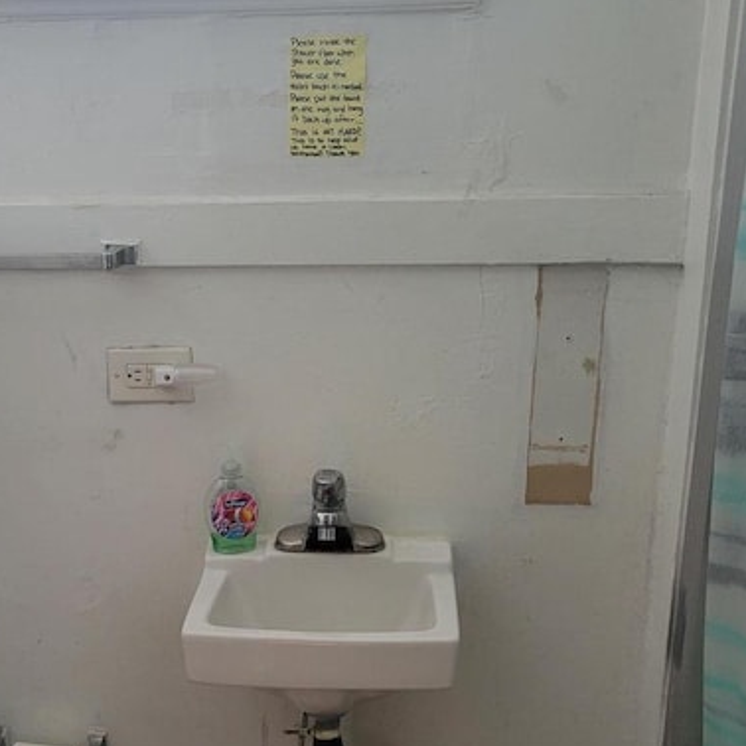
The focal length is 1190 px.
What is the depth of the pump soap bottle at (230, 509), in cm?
184.3
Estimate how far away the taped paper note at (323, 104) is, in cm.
172.7
